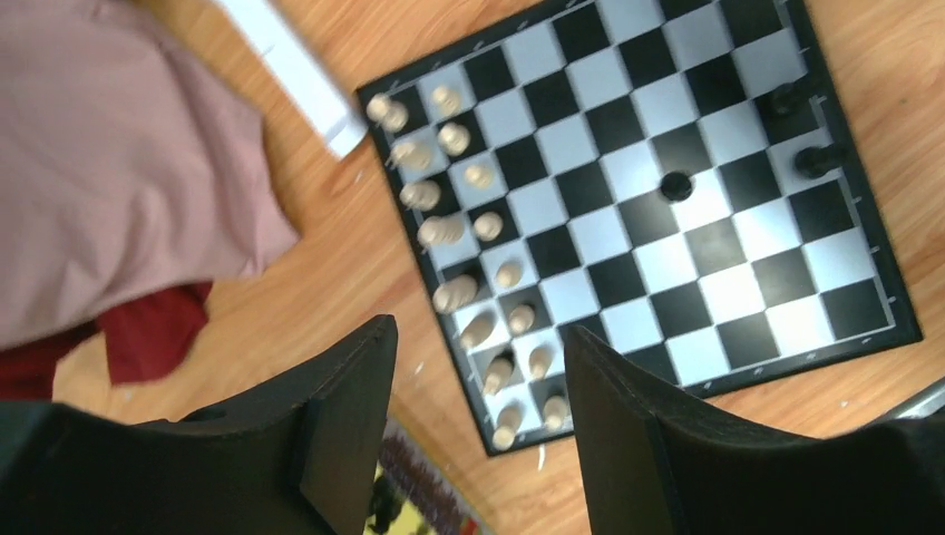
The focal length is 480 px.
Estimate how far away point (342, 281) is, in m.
0.372
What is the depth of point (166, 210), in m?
0.335
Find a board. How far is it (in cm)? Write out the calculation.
Location: (737, 284)
Edges: (424, 279), (848, 129)
Apparent size = √((848 − 424)² + (279 − 129)²) = 450 px
Actual size ≈ 28.1 cm
Depth = focal length × actual size ÷ apparent size = 480 × 28.1 ÷ 450 = 30.0 cm
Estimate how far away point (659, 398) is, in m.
0.087
